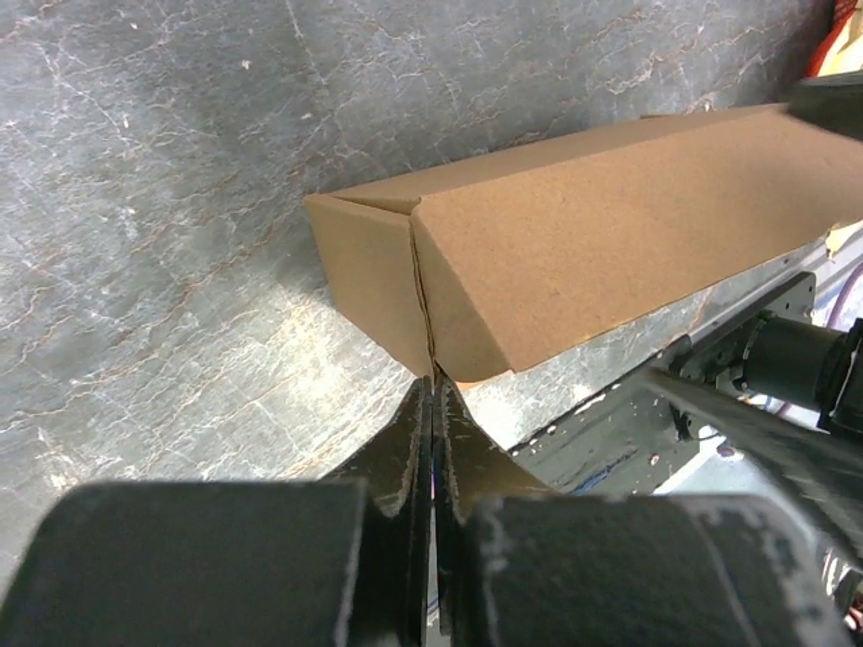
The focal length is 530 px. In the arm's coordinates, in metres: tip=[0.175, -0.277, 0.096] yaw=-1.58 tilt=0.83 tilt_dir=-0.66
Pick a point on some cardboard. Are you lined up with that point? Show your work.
Cardboard: pixel (487, 263)
Going straight down, the gripper lands at: (316, 329)
Error right in the picture ≈ 0.002 m
Error up in the picture ≈ 0.039 m
Picture right, in the arm's axes = (cos(yaw), sin(yaw)) = (cos(-1.58), sin(-1.58)) = (-0.009, -1.000)
Picture up, in the arm's axes = (-sin(yaw), cos(yaw)) = (1.000, -0.009)
Move = error right × picture right + error up × picture up = 0.002 × (-0.009, -1.000) + 0.039 × (1.000, -0.009) = (0.039, -0.002) m
Goal = tip + move = (0.175, -0.277) + (0.039, -0.002) = (0.214, -0.279) m
Distance to move = √(0.039² + (-0.002)²) = 0.039 m
Lined up (within 0.02 m)? 0.039 ≥ 0.02, so no
